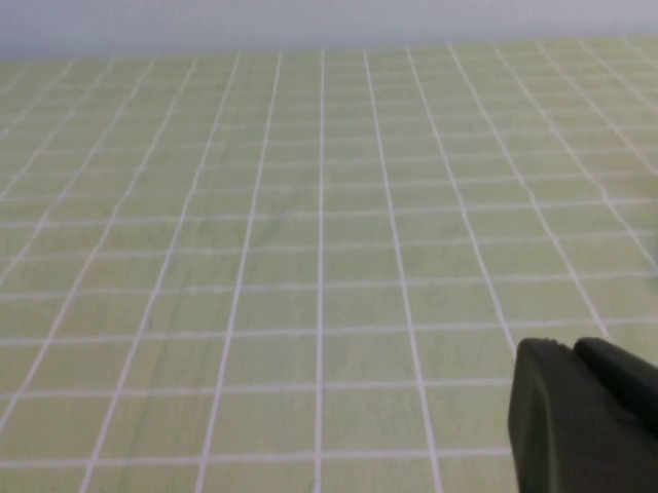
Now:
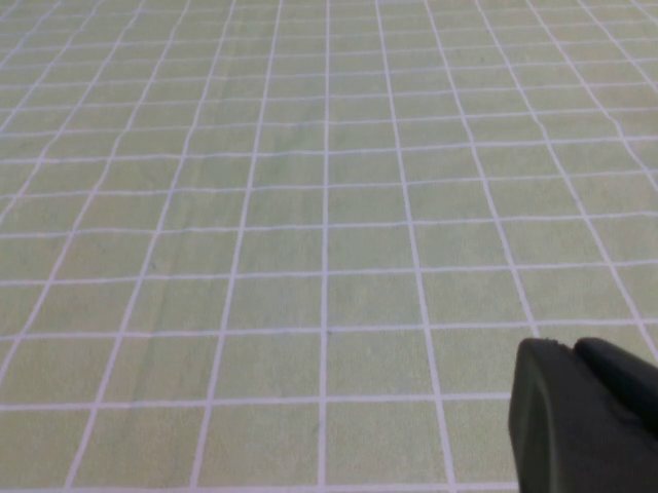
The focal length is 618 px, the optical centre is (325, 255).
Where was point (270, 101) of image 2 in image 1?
[267, 166]
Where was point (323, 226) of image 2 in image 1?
[318, 285]
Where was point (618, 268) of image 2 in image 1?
[607, 325]
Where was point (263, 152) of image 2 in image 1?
[260, 215]
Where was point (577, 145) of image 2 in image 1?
[563, 207]
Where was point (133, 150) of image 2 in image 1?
[133, 213]
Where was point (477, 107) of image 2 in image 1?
[466, 172]
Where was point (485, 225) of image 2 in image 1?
[477, 285]
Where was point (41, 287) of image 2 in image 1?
[40, 346]
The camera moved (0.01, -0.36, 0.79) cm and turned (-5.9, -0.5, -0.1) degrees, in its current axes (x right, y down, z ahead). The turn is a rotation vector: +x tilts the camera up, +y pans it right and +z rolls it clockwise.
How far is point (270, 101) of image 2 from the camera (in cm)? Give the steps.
Same point in image 1: (267, 166)
Lens distortion: small
Corrected for the turn = (267, 166) rotated by (5.9, 0.5, 0.1) degrees = (272, 100)
Shift in x = 272 - 270 = 2 px, too small to triangulate
Depth: about 50.7 cm
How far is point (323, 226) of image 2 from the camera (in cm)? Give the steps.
Same point in image 1: (318, 285)
Lens distortion: small
Corrected for the turn = (318, 285) rotated by (5.9, 0.5, 0.1) degrees = (323, 221)
Shift in y = 221 - 226 = -5 px, too small to triangulate
Depth: about 37.4 cm
